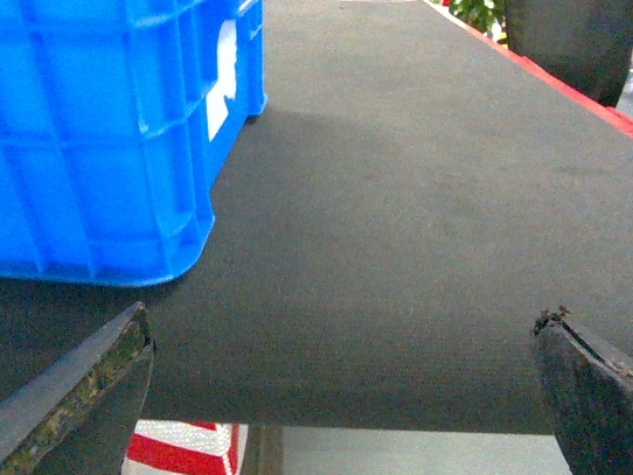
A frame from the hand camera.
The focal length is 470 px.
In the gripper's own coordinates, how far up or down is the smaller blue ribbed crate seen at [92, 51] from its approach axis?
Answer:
Up: 1.2 in
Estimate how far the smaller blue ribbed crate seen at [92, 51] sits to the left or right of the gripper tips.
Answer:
Left: 3.8 in
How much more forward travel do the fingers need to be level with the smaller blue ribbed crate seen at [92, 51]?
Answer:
4.9 in
